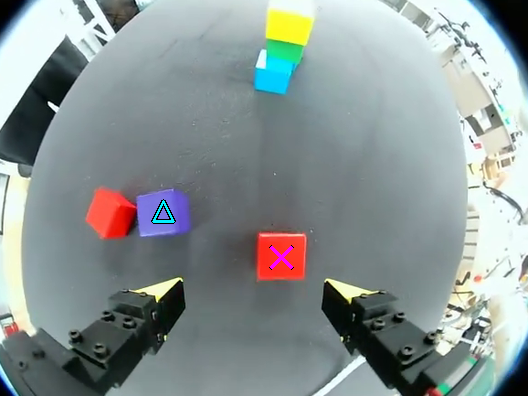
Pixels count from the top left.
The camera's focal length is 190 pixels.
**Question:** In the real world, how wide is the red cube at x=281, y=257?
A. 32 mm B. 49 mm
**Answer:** A

